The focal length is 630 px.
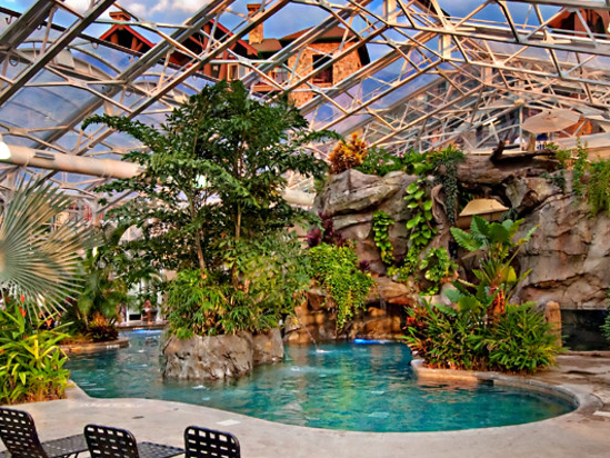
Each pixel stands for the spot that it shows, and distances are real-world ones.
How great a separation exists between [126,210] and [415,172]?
9922mm

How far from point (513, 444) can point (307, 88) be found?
52.3 ft

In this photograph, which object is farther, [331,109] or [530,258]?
[331,109]

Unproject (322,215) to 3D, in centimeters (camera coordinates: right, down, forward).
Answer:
(56, -43, 1949)

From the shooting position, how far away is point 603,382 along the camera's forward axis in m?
8.98

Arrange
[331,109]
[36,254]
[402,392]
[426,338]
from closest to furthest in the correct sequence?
[36,254]
[402,392]
[426,338]
[331,109]

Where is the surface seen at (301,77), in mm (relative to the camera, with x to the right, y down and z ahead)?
(-88, -4528, 19047)

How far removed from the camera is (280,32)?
63.9 ft

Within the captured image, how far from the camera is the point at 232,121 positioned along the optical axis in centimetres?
1101

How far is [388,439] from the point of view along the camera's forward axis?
581 cm

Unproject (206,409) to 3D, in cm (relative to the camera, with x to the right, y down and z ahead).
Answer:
(-114, 209, 739)

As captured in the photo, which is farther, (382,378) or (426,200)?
(426,200)

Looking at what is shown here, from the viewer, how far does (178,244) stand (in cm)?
1206

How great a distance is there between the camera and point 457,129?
27.2 meters

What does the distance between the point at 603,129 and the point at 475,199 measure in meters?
9.61

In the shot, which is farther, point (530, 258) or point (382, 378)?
point (530, 258)

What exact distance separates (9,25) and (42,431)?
402 inches

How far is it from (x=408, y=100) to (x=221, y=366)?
1618 cm

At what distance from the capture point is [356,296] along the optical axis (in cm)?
1738

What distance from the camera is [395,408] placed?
8394 millimetres

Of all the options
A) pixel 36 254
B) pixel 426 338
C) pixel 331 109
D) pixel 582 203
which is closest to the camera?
pixel 36 254

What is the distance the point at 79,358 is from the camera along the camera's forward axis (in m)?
14.5

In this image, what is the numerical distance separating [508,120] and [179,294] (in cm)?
1930
